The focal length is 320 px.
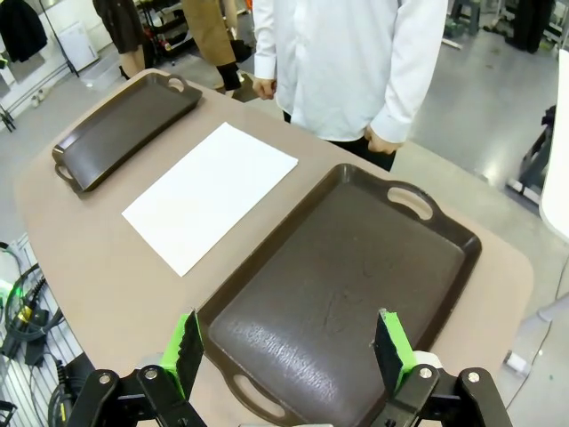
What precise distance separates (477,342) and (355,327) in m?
0.19

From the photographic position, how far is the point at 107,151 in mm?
698

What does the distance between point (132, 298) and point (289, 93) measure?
602 millimetres

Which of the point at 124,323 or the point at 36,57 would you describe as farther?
the point at 36,57

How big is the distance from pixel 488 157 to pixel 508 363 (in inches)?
49.14

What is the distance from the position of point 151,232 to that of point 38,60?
13.085 ft

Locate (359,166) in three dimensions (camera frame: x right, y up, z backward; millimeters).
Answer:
(136, 103, -578)

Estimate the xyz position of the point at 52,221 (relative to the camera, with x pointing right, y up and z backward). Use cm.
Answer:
(-53.8, 0.1, -60.4)

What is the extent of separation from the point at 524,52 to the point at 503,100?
1.35 metres

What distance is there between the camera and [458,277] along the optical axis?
1.426ft

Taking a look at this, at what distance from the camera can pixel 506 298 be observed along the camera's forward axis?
16.22 inches

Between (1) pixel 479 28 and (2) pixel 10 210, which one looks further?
(1) pixel 479 28

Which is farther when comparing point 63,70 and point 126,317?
point 63,70

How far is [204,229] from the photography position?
0.54 m

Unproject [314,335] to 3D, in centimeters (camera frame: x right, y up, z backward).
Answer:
(3.9, -15.6, -42.2)

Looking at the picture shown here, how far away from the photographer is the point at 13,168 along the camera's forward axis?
2.21 m

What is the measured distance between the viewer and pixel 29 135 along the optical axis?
2475 mm

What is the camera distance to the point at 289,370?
399 millimetres

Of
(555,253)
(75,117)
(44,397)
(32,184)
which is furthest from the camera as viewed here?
(75,117)

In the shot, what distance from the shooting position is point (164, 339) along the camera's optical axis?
1.458 feet

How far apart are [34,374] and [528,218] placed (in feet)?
7.35

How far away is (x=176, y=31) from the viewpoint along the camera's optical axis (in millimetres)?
2633

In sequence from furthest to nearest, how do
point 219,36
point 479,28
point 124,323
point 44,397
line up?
point 479,28
point 219,36
point 44,397
point 124,323
